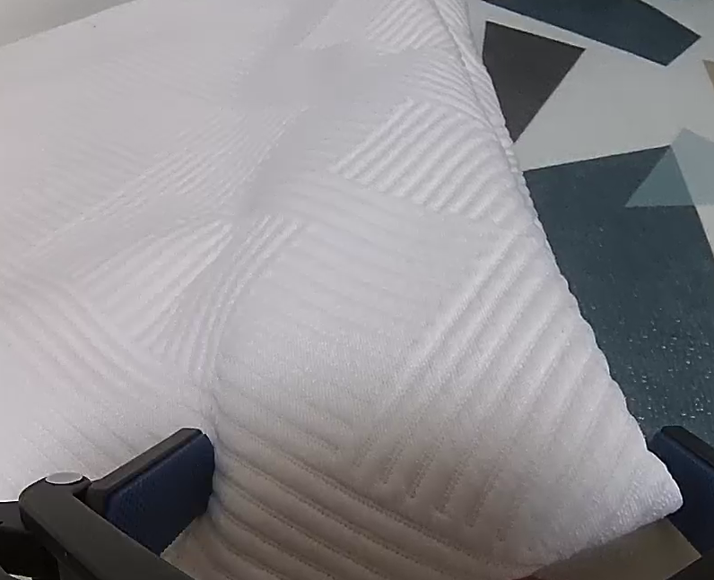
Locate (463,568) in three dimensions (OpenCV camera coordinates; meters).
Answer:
(0.017, 0.046, 0.103)

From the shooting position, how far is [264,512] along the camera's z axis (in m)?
0.116

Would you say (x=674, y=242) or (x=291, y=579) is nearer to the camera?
(x=291, y=579)

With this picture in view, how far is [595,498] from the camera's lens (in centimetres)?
10.0

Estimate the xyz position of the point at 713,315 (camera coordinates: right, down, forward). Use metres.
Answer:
(0.105, 0.008, 0.178)

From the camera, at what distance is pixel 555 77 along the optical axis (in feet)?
0.973

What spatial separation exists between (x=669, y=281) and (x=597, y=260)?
2.4 cm

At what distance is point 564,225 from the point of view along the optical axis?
217 mm

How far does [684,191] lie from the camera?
22.3 centimetres

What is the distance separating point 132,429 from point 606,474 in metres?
0.097

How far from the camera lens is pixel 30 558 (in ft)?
0.274

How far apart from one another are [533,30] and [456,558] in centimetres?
31.5

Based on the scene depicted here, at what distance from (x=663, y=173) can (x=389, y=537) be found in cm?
18.9

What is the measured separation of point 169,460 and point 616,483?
0.076 m

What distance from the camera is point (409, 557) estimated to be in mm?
105

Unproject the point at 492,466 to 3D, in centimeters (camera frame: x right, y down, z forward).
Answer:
(2.1, 2.8, 10.3)

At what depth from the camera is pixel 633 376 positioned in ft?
0.548

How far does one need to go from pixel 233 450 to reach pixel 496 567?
53mm

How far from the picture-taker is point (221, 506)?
0.120 metres
